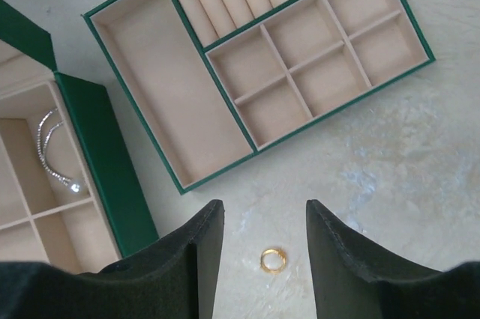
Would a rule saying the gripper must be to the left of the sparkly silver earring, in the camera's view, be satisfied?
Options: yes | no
no

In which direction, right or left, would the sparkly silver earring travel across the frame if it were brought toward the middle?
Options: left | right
right

